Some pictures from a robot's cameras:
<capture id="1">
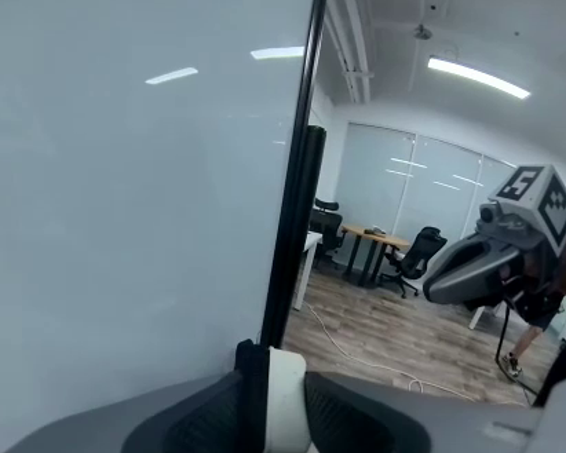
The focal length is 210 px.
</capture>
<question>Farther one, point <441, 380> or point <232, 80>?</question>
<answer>point <441, 380></answer>
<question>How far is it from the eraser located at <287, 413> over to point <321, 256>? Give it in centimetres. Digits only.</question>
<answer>346.5</answer>
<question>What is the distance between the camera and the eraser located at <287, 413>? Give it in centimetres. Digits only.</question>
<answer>7.6</answer>
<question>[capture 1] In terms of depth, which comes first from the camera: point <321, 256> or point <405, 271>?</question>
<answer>point <405, 271></answer>
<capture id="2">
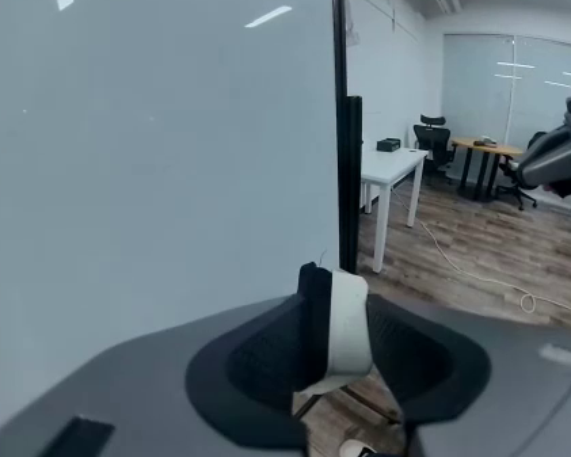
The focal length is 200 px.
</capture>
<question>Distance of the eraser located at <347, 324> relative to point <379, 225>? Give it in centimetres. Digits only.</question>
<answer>127.8</answer>
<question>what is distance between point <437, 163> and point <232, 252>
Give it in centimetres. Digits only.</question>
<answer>336.5</answer>
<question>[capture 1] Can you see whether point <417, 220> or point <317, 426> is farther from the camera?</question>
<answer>point <417, 220></answer>
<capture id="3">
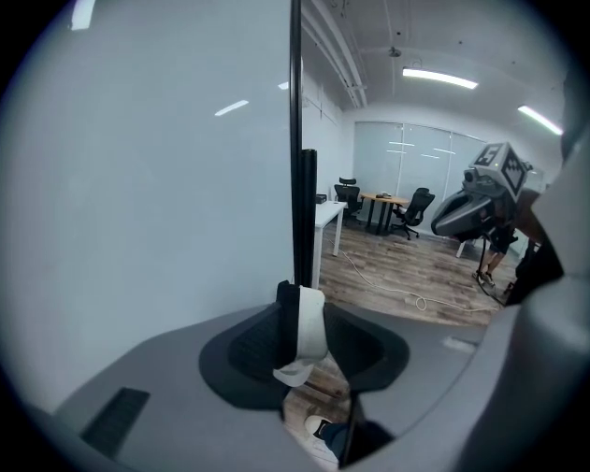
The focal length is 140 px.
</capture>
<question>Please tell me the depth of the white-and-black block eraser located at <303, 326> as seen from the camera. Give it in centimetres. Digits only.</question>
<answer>9.4</answer>
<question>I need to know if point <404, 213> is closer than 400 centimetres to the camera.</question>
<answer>Yes.</answer>
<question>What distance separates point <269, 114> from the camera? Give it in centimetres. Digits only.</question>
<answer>9.6</answer>
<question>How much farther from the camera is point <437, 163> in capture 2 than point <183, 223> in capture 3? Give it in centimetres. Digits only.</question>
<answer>236.7</answer>
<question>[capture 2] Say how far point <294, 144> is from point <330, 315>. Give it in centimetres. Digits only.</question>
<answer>15.5</answer>
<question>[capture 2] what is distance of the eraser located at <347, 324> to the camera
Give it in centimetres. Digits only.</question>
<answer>10.0</answer>
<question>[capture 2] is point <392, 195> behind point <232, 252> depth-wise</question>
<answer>Yes.</answer>
